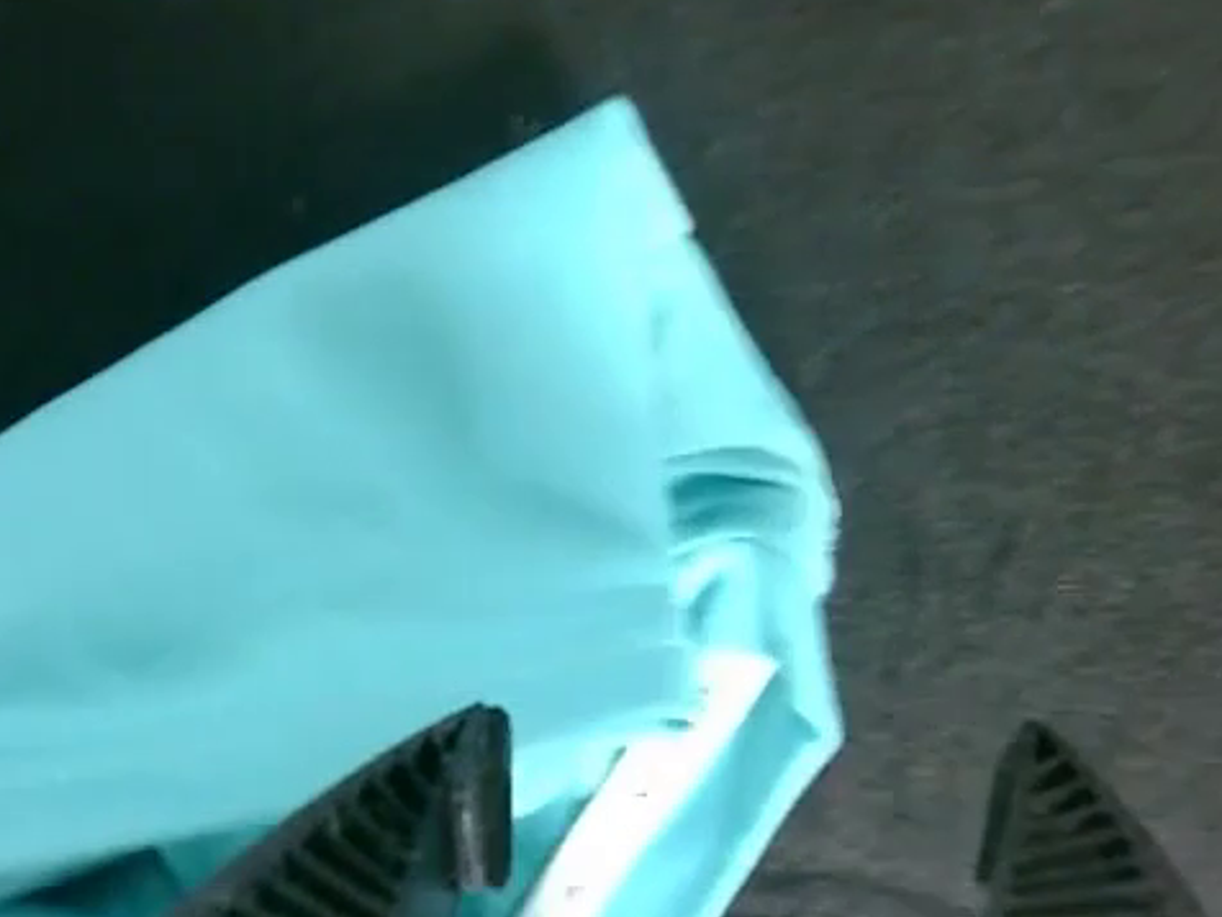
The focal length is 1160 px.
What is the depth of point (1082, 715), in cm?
17.8
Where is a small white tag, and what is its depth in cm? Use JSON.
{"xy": [663, 764], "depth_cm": 16.7}
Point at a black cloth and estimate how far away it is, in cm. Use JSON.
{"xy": [1041, 204], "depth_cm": 17.3}
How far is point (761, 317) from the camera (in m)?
0.175
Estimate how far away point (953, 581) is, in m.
0.177
